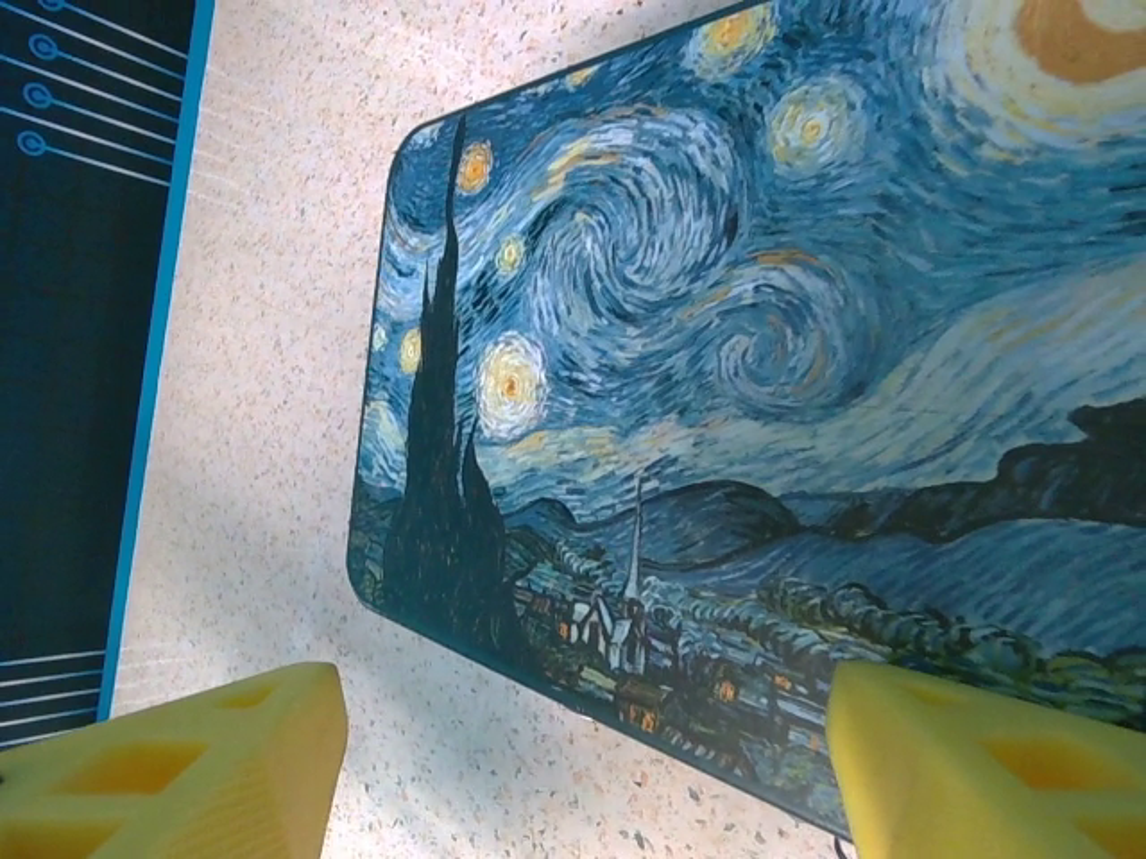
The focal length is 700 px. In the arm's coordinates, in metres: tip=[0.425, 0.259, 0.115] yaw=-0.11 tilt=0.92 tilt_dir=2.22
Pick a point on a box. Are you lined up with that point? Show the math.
Box: at (752, 358)
Where the gripper would land if lowered straight down: (701, 669)
Gap right in the image ≈ 0.013 m
Gap up in the image ≈ 0.049 m
Image right, in the arm's axes = (cos(yaw), sin(yaw)) = (cos(-0.11), sin(-0.11)) = (0.994, -0.110)
Image up, in the arm's axes = (-sin(yaw), cos(yaw)) = (0.110, 0.994)
Move = gap right × image right + gap up × image up = 0.013 × (0.994, -0.110) + 0.049 × (0.110, 0.994) = (0.018, 0.047) m
New position = tip + move = (0.425, 0.259) + (0.018, 0.047) = (0.443, 0.306) m
Distance to move = √(0.018² + 0.047²) = 0.050 m
Lined up (within 0.02 m)? 0.050 ≥ 0.02, so no
